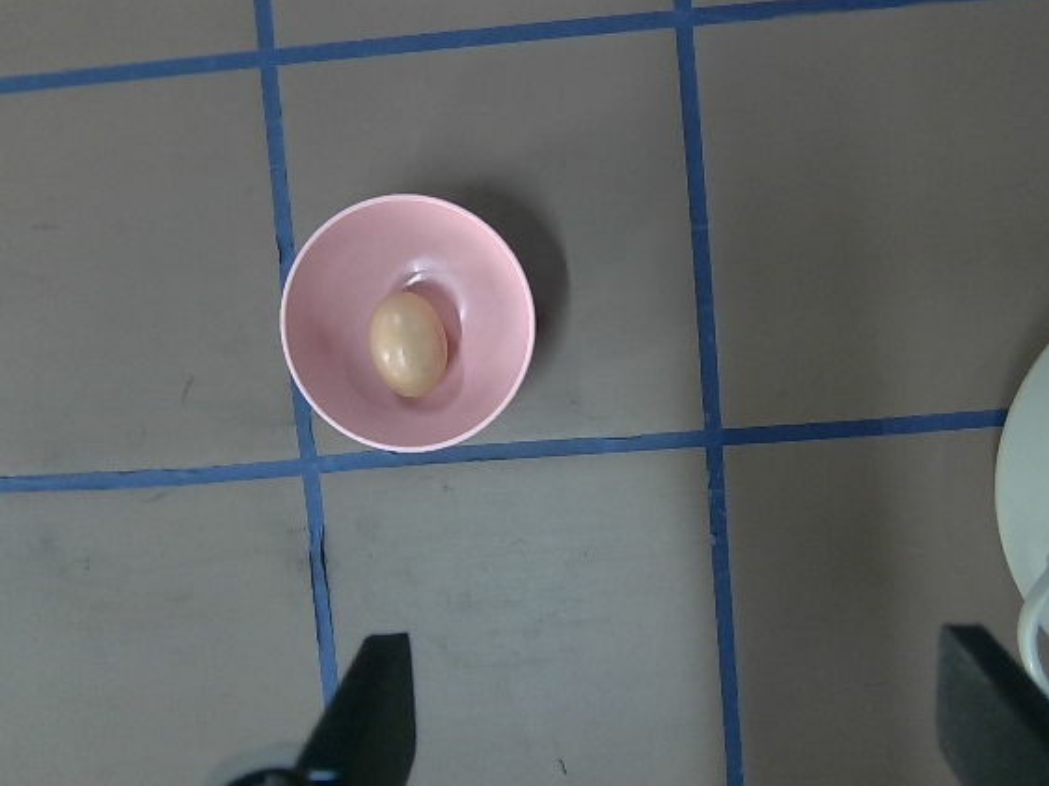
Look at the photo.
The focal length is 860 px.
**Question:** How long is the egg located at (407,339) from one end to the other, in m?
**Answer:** 0.06

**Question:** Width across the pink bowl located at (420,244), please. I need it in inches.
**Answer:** 5

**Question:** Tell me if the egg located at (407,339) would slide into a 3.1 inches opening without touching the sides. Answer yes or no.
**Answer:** Yes.

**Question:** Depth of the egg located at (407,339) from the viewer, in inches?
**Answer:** 19

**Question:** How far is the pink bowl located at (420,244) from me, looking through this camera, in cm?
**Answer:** 49

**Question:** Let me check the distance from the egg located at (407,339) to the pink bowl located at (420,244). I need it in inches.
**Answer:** 2

